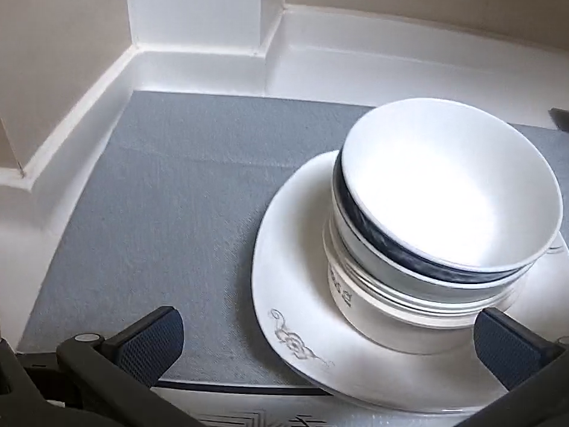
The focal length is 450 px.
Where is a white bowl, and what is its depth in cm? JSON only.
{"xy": [443, 177], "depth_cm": 25.2}
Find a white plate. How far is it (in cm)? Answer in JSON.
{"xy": [299, 318], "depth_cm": 25.2}
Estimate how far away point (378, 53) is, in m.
0.589
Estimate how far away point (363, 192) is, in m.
0.223
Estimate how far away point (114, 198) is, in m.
0.336
